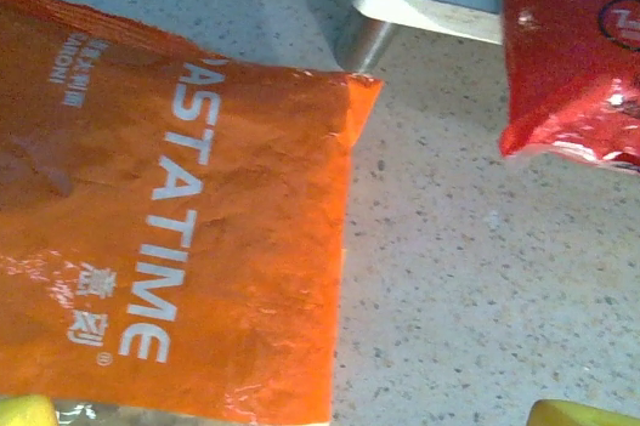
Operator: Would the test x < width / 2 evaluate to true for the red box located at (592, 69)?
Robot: no
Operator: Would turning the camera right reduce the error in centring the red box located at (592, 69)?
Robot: yes
